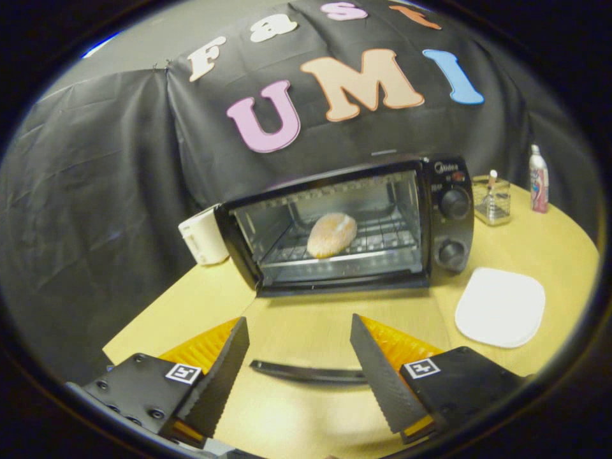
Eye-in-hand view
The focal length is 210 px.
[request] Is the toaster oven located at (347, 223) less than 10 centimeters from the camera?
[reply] no
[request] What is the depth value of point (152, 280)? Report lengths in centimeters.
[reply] 67.8
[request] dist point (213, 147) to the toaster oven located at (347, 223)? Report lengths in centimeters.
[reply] 77.7
